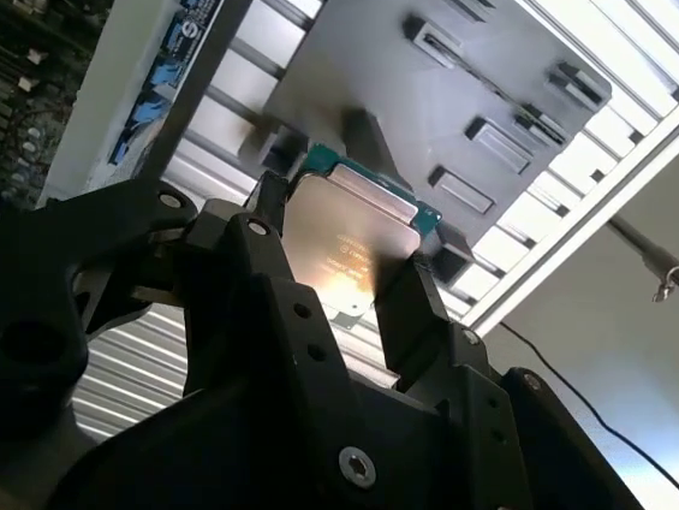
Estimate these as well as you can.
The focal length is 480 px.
camera depth of the cpu at (346,236): 6 inches
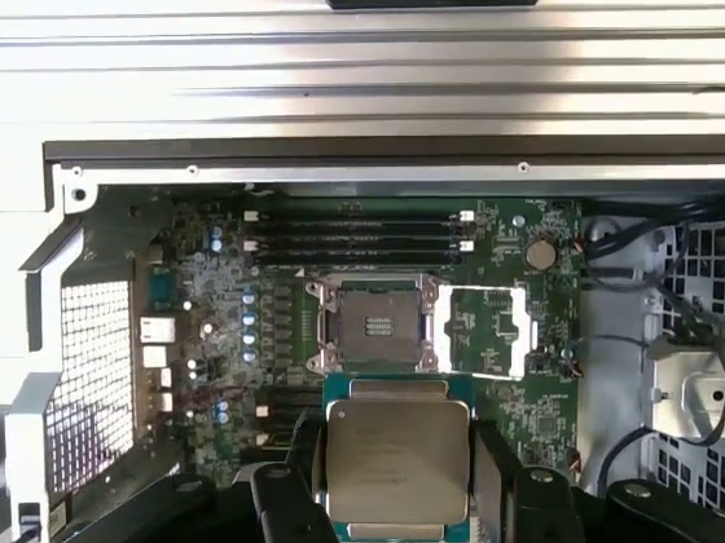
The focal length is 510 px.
camera depth of the green circuit board at (214,288): 14 inches
